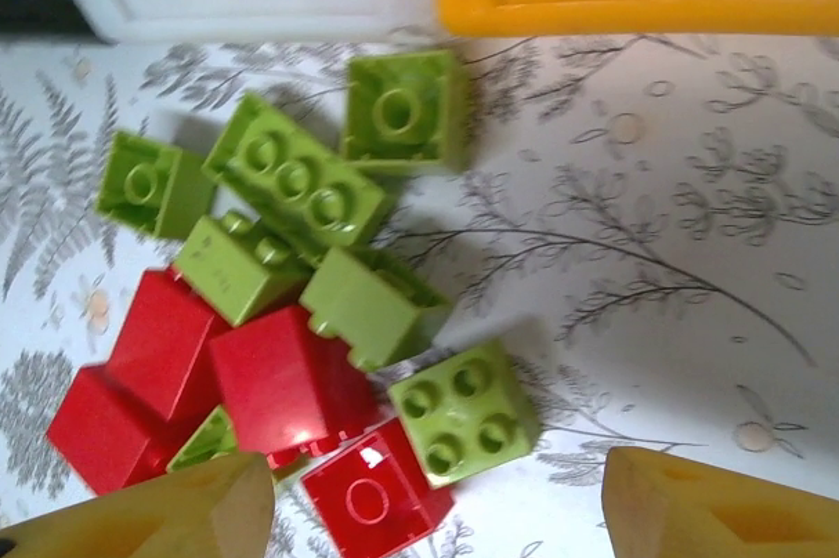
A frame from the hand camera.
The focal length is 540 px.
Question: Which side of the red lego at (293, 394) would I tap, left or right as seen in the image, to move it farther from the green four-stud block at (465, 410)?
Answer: right

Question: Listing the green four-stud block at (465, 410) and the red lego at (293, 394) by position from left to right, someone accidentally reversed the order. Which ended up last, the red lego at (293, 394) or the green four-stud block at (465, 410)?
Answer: the red lego

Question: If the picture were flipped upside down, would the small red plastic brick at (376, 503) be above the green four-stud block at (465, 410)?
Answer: yes

